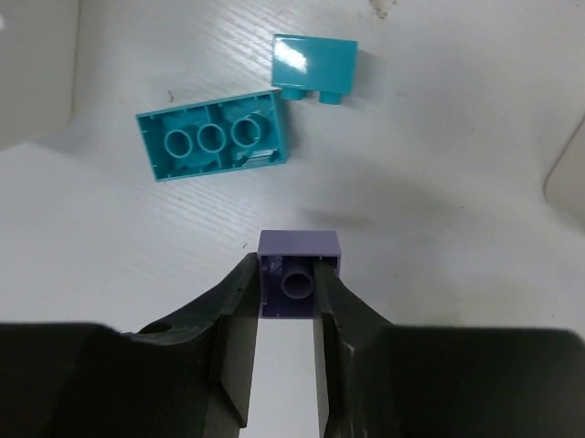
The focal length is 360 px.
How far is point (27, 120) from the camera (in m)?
0.153
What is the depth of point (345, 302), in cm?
9.3
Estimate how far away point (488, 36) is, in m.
0.152
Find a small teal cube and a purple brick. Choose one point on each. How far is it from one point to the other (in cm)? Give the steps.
Small teal cube: at (307, 63), depth ≈ 13.5 cm
Purple brick: at (287, 253), depth ≈ 13.6 cm
Offset across the image ≈ 7.2 cm
Depth offset = 13.6 − 13.5 = 0.1 cm
Straight-line distance = √(offset across the image² + depth offset²) = √(7.2² + 0.1²) = 7.2 cm
